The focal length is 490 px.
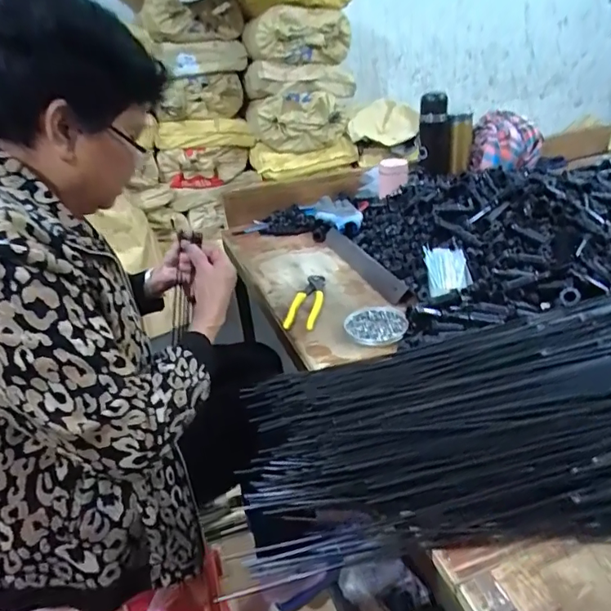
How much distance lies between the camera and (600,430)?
1.352 ft

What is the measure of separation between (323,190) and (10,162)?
0.724m

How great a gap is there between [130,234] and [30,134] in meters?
1.428

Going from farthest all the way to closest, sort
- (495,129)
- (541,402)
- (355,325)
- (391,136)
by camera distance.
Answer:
(391,136) > (495,129) > (355,325) > (541,402)

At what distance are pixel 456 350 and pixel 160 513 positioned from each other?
1.479 feet

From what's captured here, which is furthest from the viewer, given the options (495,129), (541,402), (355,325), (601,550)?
(495,129)

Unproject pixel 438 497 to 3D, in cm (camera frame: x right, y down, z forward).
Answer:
(11.2, 16.2, 40.9)

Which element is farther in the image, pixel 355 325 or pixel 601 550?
pixel 355 325

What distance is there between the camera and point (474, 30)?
97.68 inches

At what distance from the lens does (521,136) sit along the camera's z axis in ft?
3.796

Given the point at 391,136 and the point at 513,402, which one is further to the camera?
the point at 391,136

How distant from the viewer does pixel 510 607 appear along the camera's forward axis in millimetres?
354

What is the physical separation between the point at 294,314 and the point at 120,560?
0.409 m

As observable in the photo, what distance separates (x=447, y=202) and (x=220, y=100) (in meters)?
1.519

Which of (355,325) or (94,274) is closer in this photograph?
(94,274)

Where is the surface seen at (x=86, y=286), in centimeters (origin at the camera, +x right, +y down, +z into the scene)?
(-24.4, -2.1, 54.1)

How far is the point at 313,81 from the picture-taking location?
6.536ft

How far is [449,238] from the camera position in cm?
83.0

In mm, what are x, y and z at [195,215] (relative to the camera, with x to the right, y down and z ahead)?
(-503, -413, 2220)

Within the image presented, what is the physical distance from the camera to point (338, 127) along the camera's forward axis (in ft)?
6.555

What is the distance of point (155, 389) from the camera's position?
0.586m

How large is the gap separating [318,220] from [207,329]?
44.7cm

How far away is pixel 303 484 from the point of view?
1.449 ft
